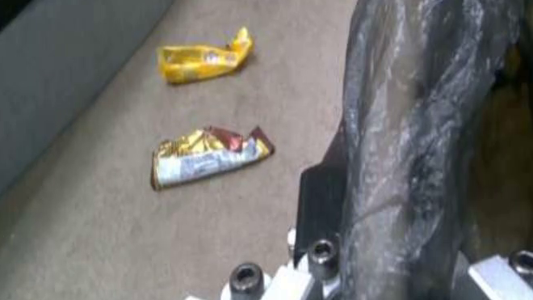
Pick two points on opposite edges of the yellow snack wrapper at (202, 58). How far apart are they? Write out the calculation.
Actual size ≈ 18.7 cm
Opposite edges: (159, 69), (252, 46)
Apparent size = √((252 − 159)² + (69 − 46)²) = 96 px
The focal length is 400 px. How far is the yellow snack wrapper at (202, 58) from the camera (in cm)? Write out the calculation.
Distance = focal length × actual size ÷ apparent size = 400 × 18.7 ÷ 96 = 77.9 cm
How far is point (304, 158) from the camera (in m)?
0.639
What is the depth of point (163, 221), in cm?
58.7
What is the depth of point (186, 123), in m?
0.736
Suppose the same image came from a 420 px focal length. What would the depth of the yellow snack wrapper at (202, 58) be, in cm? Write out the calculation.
Distance = focal length × actual size ÷ apparent size = 420 × 18.7 ÷ 96 = 81.8 cm
